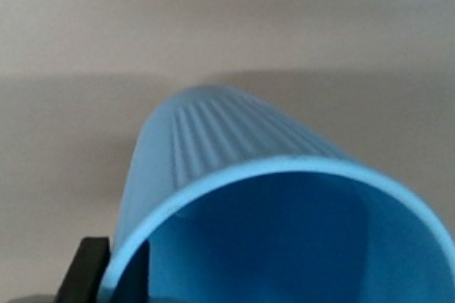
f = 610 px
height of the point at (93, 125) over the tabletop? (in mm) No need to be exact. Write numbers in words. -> zero millimetres
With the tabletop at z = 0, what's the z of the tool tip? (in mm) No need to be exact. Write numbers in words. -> one hundred eight millimetres
